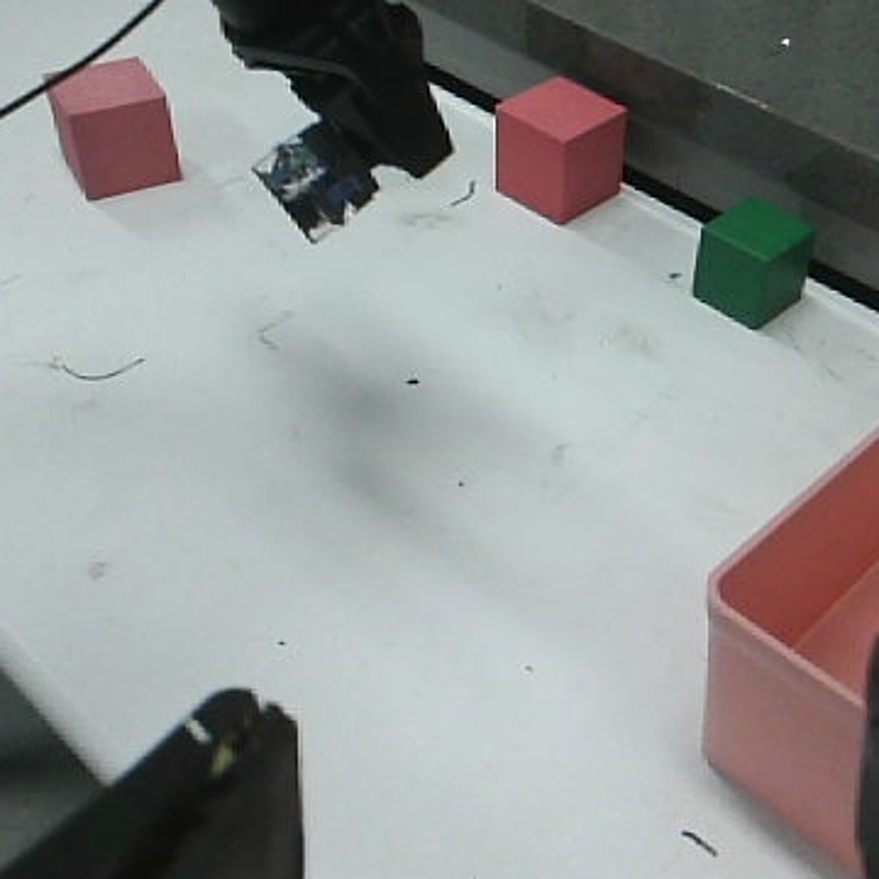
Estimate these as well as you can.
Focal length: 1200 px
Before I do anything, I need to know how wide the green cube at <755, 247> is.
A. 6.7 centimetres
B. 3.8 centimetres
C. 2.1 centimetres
A. 6.7 centimetres

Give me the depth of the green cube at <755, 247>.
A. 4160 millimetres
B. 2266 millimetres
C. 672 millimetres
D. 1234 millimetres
C. 672 millimetres

